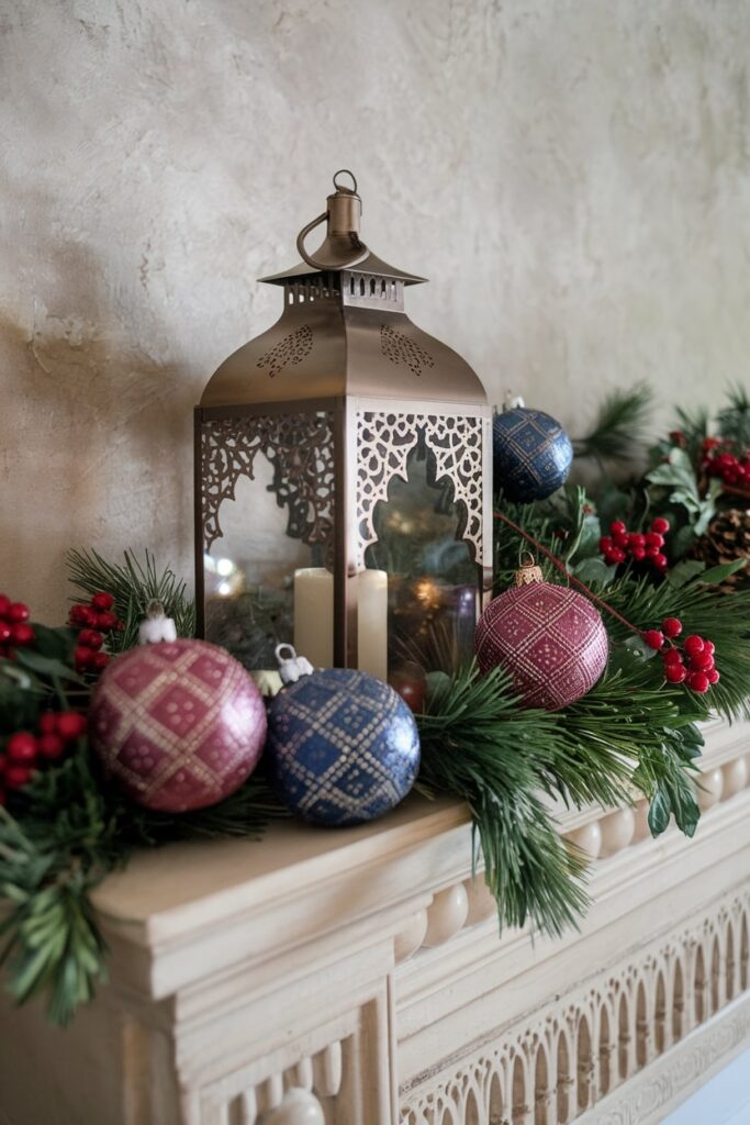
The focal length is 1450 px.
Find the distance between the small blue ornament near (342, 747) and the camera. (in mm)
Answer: 686
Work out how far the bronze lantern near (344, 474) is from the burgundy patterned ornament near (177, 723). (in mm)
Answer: 179
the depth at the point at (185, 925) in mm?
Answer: 628
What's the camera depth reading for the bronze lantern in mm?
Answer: 771
